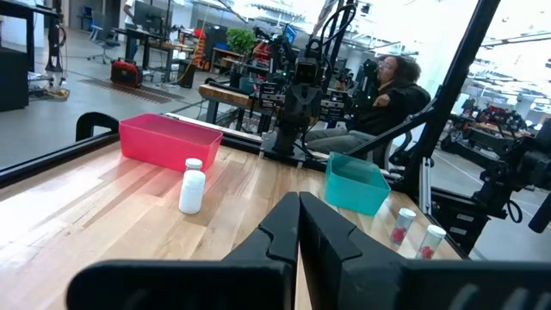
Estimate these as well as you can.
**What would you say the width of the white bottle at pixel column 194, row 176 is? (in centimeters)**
I'd say 3.2 centimeters.

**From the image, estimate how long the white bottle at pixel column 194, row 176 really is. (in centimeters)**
I'd put the white bottle at pixel column 194, row 176 at 6.8 centimeters.

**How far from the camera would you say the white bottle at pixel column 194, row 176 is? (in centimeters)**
It's 42.2 centimeters away.

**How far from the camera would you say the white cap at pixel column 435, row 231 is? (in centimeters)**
Roughly 44.9 centimeters from the viewpoint.

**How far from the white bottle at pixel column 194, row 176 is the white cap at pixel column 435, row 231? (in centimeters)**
Estimated: 39.4 centimeters.

